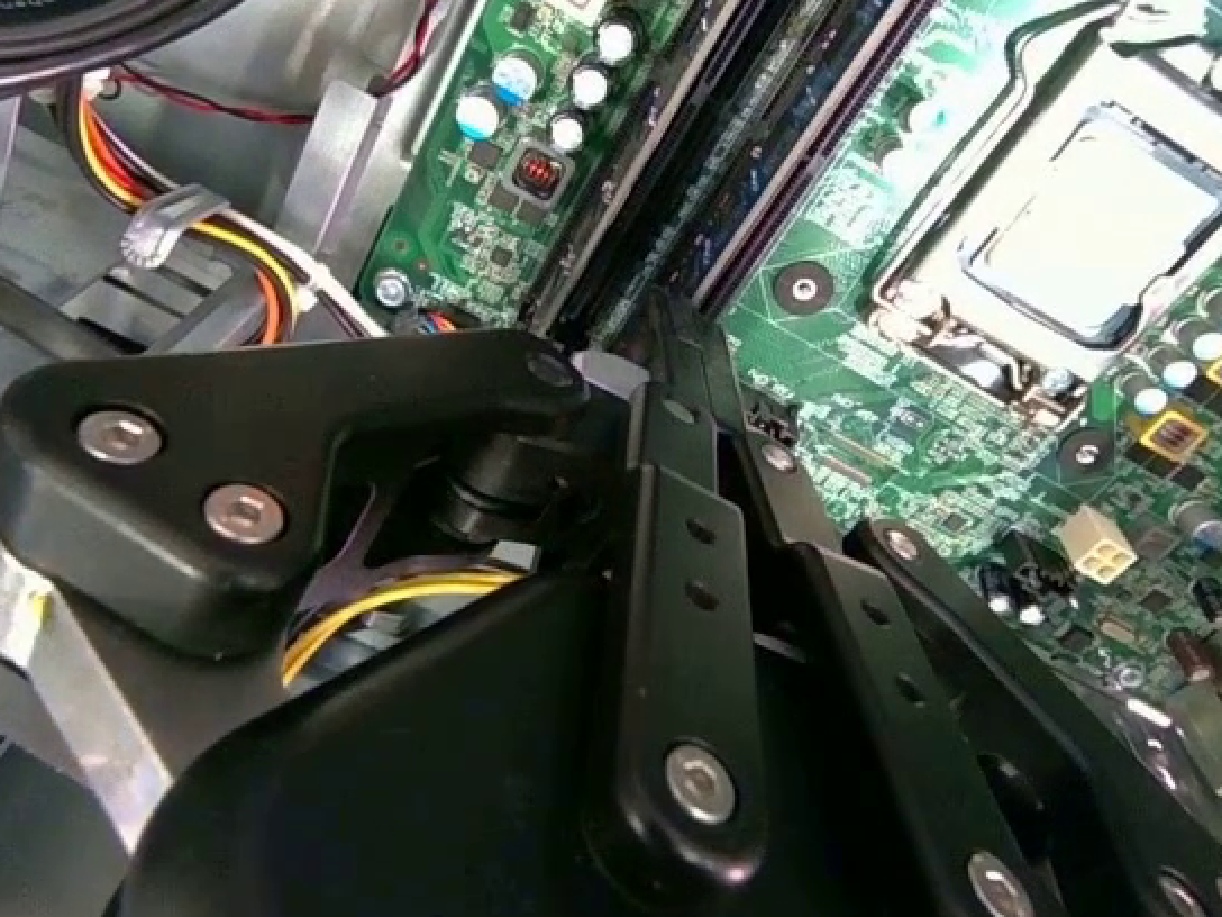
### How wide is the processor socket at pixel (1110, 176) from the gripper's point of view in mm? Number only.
52

